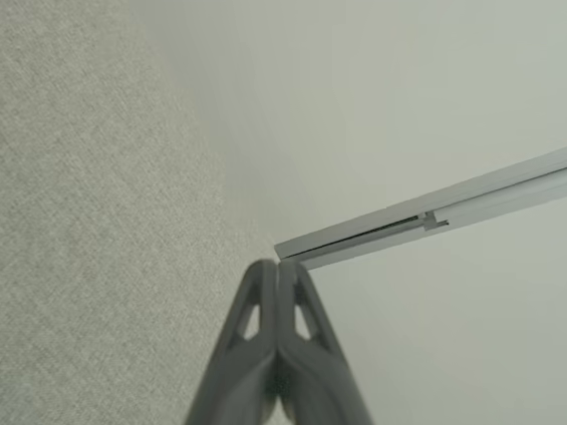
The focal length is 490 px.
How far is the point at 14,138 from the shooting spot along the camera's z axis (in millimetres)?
205

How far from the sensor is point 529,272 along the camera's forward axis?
0.754m

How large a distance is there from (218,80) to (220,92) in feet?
0.054

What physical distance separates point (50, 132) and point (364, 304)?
0.673 m

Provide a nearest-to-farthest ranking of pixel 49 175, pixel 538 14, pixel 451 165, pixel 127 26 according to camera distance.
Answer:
pixel 49 175 → pixel 127 26 → pixel 538 14 → pixel 451 165

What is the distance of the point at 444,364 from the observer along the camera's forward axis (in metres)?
0.849

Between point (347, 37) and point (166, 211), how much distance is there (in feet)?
1.442

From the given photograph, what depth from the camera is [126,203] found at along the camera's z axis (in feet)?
0.843

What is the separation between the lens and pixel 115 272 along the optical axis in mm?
230

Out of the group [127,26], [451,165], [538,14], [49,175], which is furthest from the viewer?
[451,165]

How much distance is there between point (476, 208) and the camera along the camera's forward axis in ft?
2.376

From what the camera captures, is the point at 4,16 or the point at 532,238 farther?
the point at 532,238

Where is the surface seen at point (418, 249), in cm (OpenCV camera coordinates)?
(21.4, 5.6, 76.5)

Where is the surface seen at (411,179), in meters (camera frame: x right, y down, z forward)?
(0.188, -0.049, 0.715)

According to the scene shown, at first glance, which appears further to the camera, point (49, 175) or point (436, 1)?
point (436, 1)

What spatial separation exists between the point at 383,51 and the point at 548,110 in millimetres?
234

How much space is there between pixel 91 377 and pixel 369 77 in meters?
0.556

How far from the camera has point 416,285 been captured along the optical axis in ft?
2.600

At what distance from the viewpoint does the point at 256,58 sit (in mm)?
662

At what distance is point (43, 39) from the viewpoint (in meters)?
0.247

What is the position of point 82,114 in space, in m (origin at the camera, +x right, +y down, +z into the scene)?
(-0.101, -0.050, 0.251)

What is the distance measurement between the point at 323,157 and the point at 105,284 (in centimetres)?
52.5

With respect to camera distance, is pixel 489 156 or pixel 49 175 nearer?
pixel 49 175
